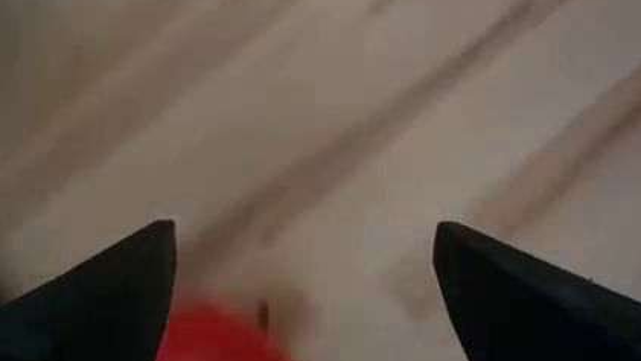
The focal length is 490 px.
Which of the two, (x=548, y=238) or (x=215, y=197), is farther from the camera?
(x=548, y=238)

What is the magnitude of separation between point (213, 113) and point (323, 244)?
73mm

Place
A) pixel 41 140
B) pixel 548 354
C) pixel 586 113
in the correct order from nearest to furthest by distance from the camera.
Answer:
pixel 548 354 < pixel 41 140 < pixel 586 113

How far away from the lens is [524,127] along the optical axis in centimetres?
22.3

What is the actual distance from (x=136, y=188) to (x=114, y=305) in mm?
140

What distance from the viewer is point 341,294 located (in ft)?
0.727

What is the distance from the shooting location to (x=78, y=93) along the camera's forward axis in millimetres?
193

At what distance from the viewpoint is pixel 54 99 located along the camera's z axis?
0.629 feet

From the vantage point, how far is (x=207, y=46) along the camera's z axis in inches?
7.80

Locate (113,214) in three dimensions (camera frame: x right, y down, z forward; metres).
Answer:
(-0.088, 0.014, 0.202)

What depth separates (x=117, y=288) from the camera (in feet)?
0.234

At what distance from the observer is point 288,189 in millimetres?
212

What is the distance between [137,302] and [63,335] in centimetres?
2.3

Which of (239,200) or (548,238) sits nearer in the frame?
(239,200)

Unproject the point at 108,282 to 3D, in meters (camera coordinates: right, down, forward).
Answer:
(-0.032, 0.015, 0.072)

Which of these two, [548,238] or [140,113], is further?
[548,238]

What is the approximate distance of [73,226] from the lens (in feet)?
0.657

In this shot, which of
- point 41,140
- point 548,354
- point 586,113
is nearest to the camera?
point 548,354

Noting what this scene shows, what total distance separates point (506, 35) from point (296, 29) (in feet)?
0.295

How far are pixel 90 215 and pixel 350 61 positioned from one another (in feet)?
0.419

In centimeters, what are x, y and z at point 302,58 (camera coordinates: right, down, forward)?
(-0.8, -5.1, 20.5)

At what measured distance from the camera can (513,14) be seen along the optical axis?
21.5 centimetres

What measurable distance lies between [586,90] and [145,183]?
195mm
